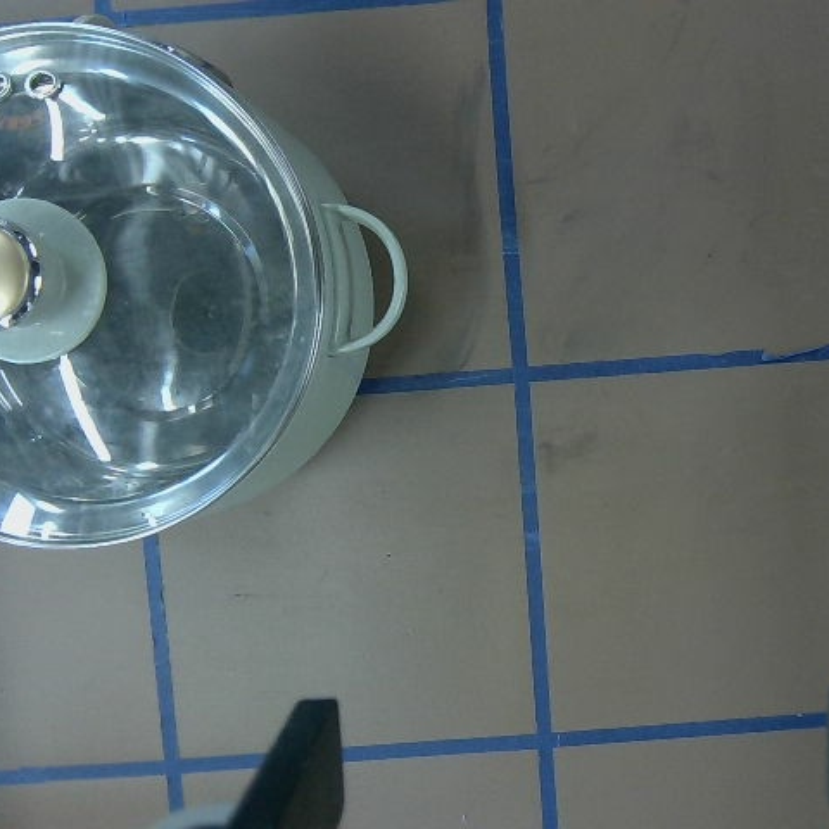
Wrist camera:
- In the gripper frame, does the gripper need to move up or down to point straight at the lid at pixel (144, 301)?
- up
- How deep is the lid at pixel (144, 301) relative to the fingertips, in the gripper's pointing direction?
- ~28.5 centimeters
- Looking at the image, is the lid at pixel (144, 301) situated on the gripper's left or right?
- left
